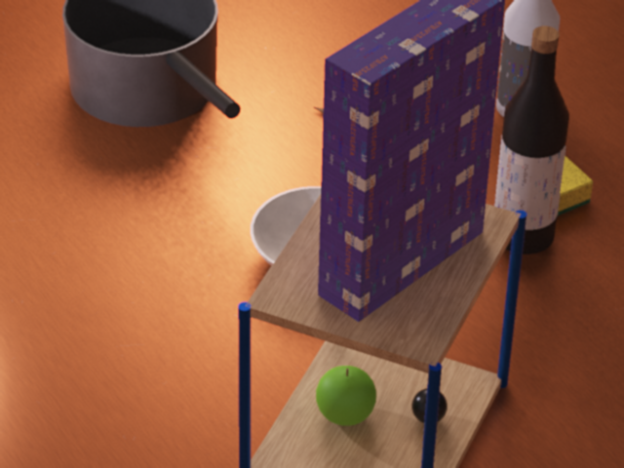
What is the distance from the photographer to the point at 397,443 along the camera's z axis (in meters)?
2.336

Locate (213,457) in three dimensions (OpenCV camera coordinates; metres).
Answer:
(-0.108, 0.244, 2.332)

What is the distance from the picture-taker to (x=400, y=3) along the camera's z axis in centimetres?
298.4

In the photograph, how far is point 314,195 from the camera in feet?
8.588

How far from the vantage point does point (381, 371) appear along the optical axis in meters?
2.418

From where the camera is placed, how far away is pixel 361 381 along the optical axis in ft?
7.622

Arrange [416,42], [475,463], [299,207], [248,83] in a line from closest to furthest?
1. [416,42]
2. [475,463]
3. [299,207]
4. [248,83]

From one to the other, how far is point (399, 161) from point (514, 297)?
352 millimetres

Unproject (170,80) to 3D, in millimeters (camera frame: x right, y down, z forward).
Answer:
(-180, -195, 2724)

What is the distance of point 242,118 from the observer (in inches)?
109.52

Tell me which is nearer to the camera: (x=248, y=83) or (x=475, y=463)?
(x=475, y=463)

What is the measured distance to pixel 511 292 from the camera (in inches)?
91.47

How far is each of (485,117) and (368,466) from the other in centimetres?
42.7

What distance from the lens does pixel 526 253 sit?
102.01 inches

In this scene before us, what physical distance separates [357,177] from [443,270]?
0.712 feet

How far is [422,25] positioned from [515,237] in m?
0.354

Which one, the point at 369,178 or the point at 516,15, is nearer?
the point at 369,178

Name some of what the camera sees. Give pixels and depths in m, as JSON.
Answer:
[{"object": "pot", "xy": [143, 77], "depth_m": 2.710}, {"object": "bottle", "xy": [534, 145], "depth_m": 2.482}]
